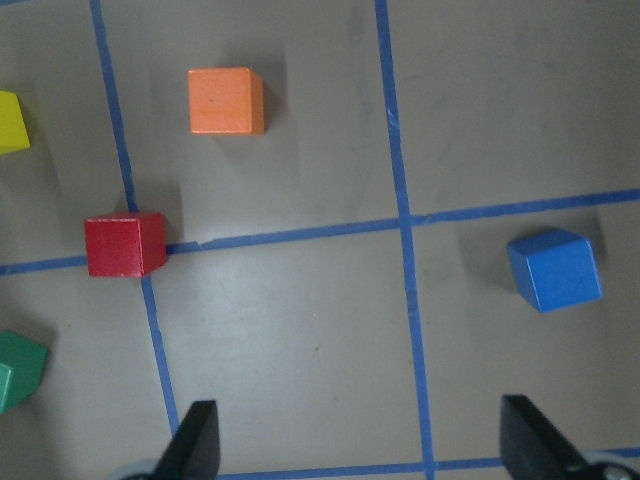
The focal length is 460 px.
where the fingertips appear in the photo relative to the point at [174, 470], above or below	above
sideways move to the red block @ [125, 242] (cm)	17.6 to the left
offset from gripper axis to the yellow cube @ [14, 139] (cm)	28.5 to the left, then 12.1 up
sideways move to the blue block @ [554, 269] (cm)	16.6 to the right
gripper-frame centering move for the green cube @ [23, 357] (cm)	29.7 to the left, then 8.0 down
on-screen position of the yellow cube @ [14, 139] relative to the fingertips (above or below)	above
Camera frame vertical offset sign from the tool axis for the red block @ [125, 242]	up
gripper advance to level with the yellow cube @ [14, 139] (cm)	25.7
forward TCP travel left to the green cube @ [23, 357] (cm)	26.7
